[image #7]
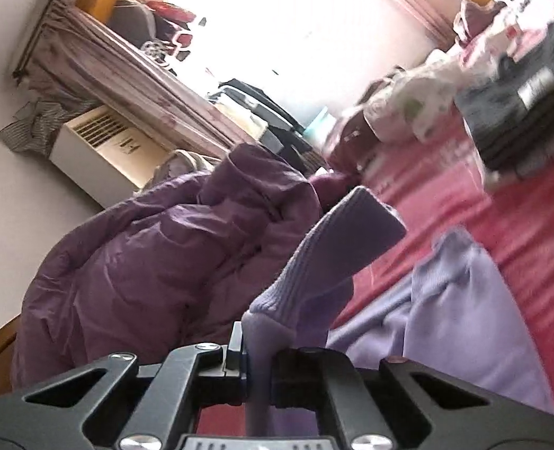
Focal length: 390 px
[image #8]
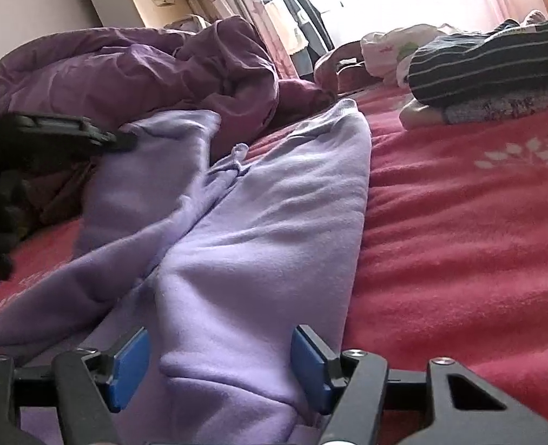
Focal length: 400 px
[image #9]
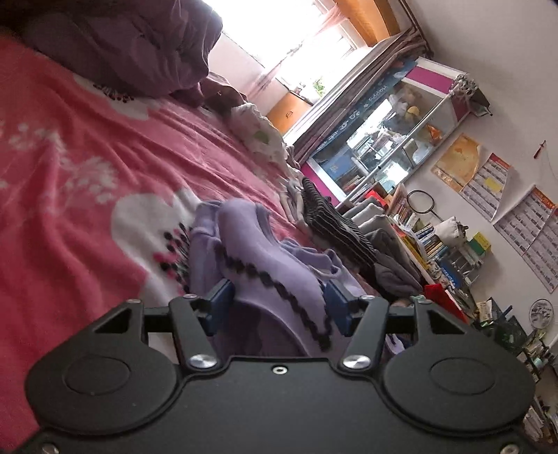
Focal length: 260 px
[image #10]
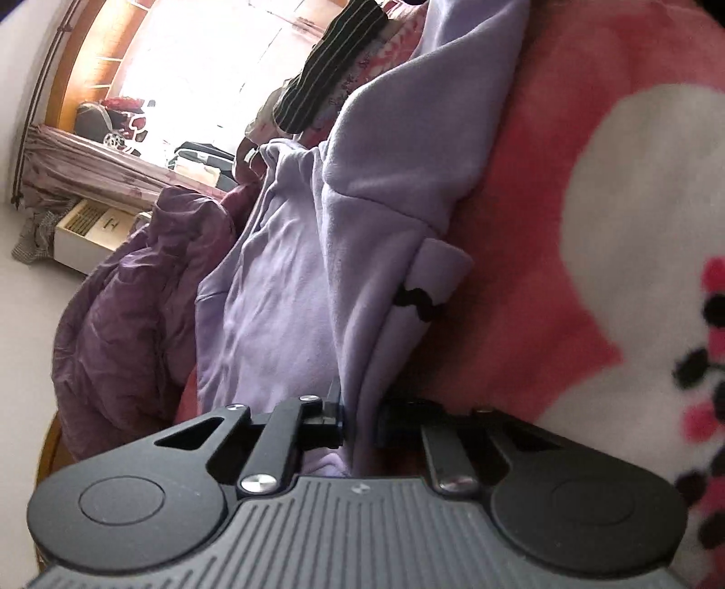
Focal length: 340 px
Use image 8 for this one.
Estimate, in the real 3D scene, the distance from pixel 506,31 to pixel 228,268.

about 29 cm

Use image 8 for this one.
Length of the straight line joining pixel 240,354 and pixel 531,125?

about 26 cm

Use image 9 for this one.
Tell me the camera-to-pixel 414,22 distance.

about 173 cm

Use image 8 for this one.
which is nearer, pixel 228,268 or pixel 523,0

pixel 228,268

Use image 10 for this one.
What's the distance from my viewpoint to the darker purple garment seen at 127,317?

about 69 cm

